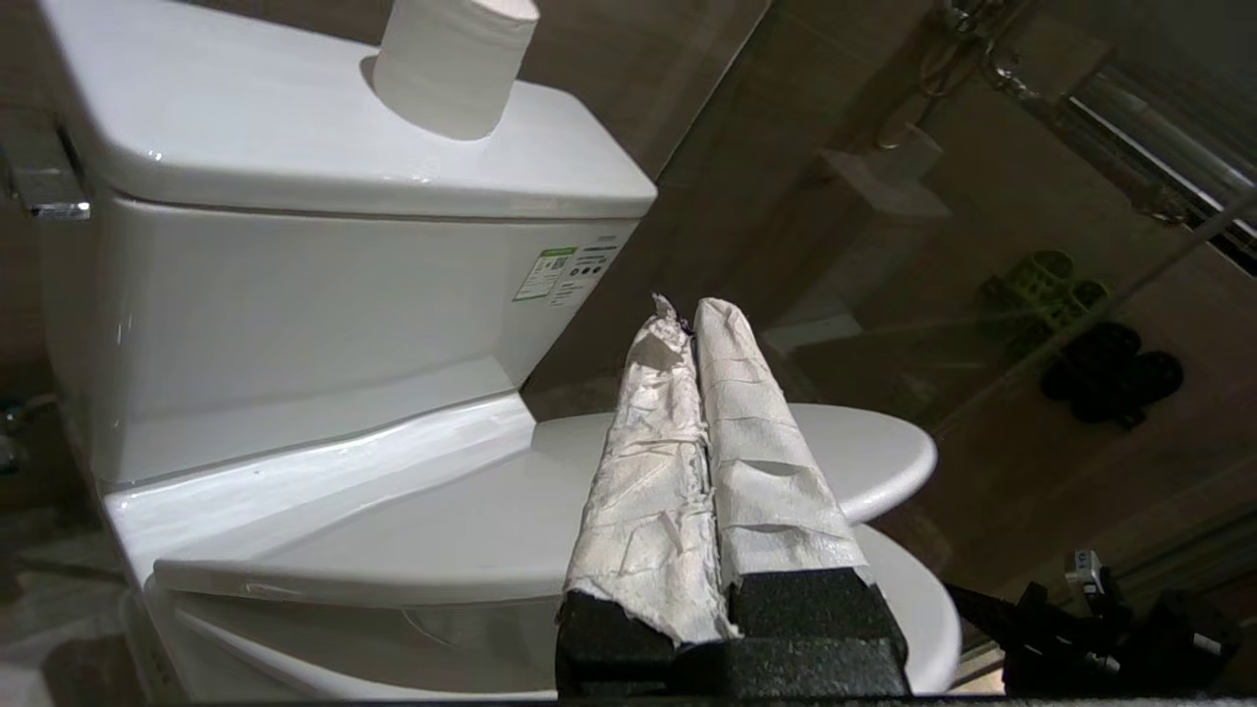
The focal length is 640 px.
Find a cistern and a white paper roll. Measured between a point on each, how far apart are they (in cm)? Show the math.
Cistern: at (295, 296), depth ≈ 42.9 cm
White paper roll: at (454, 65), depth ≈ 45.4 cm
Gap across the image ≈ 19.7 cm
Depth gap = 45.4 − 42.9 = 2.5 cm
Total distance = √(gap across the image² + depth gap²) = √(19.7² + 2.5²) = 19.9 cm
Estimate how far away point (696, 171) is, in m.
1.031
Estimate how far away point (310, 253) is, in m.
0.412
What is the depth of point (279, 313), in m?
0.434
